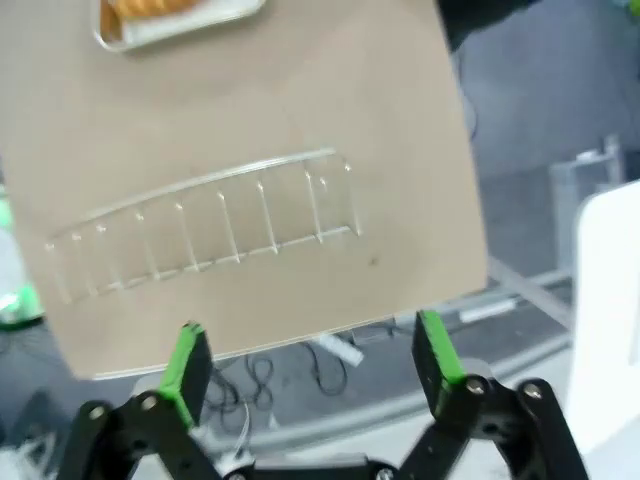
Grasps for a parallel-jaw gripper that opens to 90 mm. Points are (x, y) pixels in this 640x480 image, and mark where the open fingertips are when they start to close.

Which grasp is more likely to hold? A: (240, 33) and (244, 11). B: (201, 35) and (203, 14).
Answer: B

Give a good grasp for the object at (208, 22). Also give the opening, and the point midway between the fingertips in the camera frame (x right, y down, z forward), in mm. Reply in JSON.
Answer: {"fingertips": [[198, 14], [200, 38]], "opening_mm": 31, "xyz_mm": [-133, -244, 335]}

